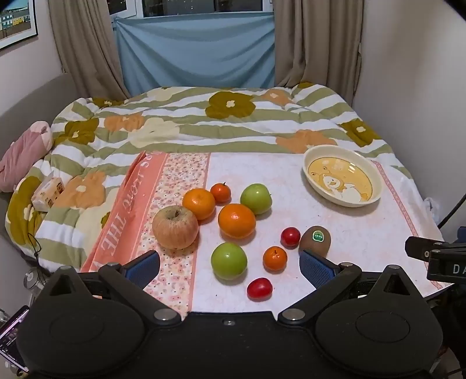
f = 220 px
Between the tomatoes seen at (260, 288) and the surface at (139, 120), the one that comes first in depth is the tomatoes seen at (260, 288).
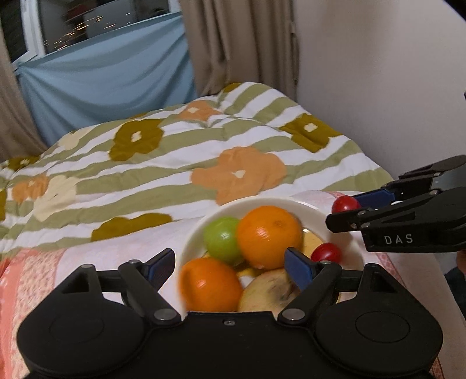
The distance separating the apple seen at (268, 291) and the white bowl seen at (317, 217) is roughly 5.2 inches.
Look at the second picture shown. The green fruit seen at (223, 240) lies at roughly 8.4 inches from the camera.
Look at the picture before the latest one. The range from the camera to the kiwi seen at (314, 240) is 12.3 inches.
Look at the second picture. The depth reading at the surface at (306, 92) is 44.4 inches.
